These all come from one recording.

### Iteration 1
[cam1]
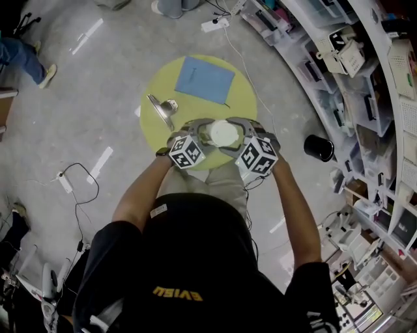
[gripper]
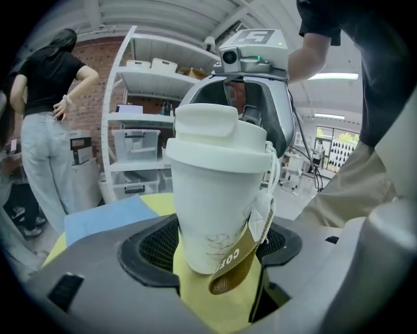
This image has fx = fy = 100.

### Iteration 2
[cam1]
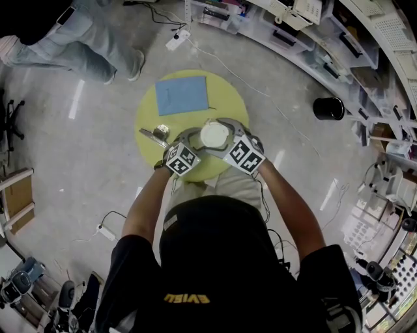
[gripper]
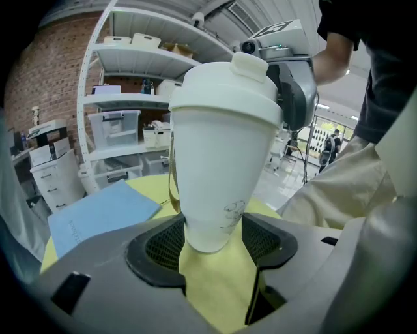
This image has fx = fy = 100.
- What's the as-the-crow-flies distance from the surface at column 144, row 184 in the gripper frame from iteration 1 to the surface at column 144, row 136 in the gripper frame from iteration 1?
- The real-world distance between the surface at column 144, row 184 in the gripper frame from iteration 1 and the surface at column 144, row 136 in the gripper frame from iteration 1 is approximately 0.419 m.
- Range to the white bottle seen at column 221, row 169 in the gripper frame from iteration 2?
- Seen from the camera, the white bottle seen at column 221, row 169 in the gripper frame from iteration 2 lies at a depth of 0.050 m.
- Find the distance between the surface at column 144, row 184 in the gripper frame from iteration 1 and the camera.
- Looking through the camera, the surface at column 144, row 184 in the gripper frame from iteration 1 is about 0.740 m away.
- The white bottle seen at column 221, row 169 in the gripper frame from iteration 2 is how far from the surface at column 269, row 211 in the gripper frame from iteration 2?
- The Euclidean distance from the surface at column 269, row 211 in the gripper frame from iteration 2 to the white bottle seen at column 221, row 169 in the gripper frame from iteration 2 measures 0.243 m.
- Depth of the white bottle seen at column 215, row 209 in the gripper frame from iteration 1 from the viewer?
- In camera coordinates, the white bottle seen at column 215, row 209 in the gripper frame from iteration 1 has a depth of 0.058 m.
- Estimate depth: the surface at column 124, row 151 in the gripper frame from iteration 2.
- The distance between the lens and the surface at column 124, row 151 in the gripper frame from iteration 2 is 0.652 m.
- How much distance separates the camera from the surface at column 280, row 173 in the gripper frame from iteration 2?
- The image puts the surface at column 280, row 173 in the gripper frame from iteration 2 at a depth of 2.198 m.
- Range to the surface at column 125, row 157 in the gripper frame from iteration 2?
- The camera sees the surface at column 125, row 157 in the gripper frame from iteration 2 at a depth of 0.741 m.
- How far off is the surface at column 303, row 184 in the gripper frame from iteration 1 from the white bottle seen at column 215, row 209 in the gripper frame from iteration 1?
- The vector from the white bottle seen at column 215, row 209 in the gripper frame from iteration 1 to the surface at column 303, row 184 in the gripper frame from iteration 1 has a length of 3.110 m.
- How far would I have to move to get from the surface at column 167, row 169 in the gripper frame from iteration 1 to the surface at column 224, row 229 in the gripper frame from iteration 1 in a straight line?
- The estimated distance from the surface at column 224, row 229 in the gripper frame from iteration 1 to the surface at column 167, row 169 in the gripper frame from iteration 1 is 1.075 m.
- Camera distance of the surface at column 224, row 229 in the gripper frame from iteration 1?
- Seen from the camera, the surface at column 224, row 229 in the gripper frame from iteration 1 lies at a depth of 0.065 m.
